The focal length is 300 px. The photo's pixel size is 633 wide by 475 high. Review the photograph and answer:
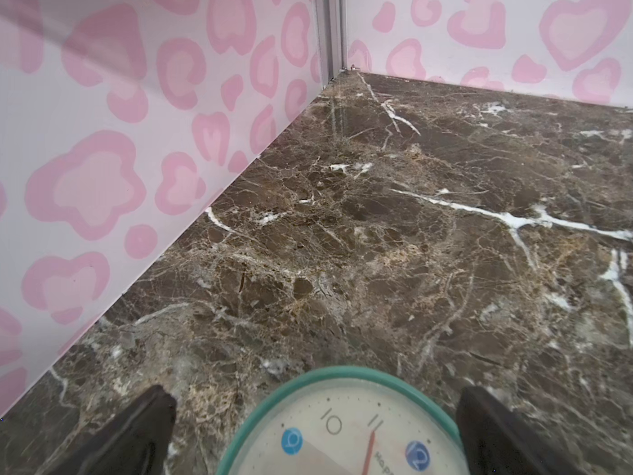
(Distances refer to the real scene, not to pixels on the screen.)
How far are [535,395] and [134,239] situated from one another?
33.5 cm

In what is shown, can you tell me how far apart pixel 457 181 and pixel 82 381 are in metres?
0.334

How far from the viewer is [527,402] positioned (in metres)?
0.171

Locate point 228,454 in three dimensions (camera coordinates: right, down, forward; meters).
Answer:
(-0.040, 0.092, 0.139)

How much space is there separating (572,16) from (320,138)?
284 millimetres

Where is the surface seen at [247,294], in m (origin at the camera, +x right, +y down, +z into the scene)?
(-0.054, 0.041, 0.234)

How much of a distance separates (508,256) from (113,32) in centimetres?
34.5

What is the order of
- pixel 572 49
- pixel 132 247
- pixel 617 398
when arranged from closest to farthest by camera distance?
pixel 617 398
pixel 132 247
pixel 572 49

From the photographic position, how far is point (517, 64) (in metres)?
0.354

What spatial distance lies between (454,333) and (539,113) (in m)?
0.279

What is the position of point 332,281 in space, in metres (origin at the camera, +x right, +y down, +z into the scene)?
(0.012, 0.032, 0.233)

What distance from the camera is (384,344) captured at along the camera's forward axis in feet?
0.654

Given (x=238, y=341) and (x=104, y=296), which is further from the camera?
(x=104, y=296)

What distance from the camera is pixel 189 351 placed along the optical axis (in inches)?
8.35

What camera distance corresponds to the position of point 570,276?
0.213 metres

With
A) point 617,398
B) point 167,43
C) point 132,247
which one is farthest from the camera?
point 132,247

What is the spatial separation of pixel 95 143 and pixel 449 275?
29.7cm

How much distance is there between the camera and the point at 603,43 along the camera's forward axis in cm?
30.9

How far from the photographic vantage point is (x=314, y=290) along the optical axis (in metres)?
0.230

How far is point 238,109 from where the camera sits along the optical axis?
0.351 meters

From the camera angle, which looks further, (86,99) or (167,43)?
(167,43)

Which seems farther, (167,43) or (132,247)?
(132,247)

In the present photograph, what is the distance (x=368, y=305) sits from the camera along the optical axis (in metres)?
0.218
